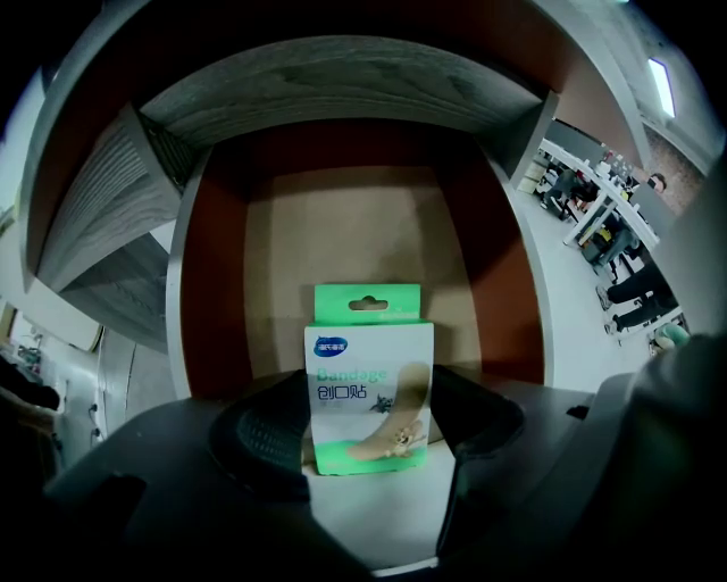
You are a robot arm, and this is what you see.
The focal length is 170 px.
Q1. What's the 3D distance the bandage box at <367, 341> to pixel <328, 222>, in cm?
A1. 9.5 centimeters

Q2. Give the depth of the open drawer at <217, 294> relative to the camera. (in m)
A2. 0.085 meters

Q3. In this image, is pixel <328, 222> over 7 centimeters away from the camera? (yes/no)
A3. yes

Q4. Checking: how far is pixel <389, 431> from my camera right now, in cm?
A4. 8.2 centimeters

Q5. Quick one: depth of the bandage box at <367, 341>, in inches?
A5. 3.1 inches

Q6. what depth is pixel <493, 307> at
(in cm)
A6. 10.4 centimeters

